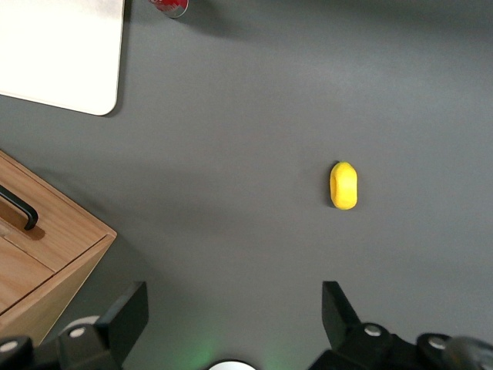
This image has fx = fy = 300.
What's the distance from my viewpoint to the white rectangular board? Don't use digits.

fifty-one centimetres

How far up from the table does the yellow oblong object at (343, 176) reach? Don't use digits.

five centimetres

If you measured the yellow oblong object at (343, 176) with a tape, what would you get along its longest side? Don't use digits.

eight centimetres

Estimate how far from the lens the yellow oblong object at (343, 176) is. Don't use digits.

forty-nine centimetres

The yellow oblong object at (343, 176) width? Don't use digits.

four centimetres

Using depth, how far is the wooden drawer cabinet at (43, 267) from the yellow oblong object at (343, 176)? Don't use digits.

forty-eight centimetres

